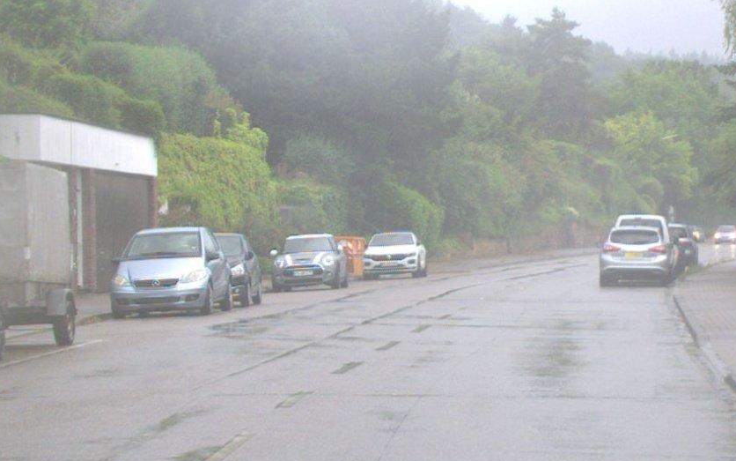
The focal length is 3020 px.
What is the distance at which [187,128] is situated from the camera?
74.2m

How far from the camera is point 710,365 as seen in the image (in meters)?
29.8

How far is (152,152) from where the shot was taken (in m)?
70.1

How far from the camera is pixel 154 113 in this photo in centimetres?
7340

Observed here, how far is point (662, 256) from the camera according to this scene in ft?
249

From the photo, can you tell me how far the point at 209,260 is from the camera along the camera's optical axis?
53.0 meters

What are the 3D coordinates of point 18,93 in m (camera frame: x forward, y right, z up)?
(65.85, -7.60, 2.95)

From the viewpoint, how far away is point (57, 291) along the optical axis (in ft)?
127

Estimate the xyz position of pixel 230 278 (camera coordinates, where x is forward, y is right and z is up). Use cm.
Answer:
(5294, -241, -84)

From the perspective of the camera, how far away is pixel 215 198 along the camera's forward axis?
77.2 meters

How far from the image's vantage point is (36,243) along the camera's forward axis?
3879 centimetres
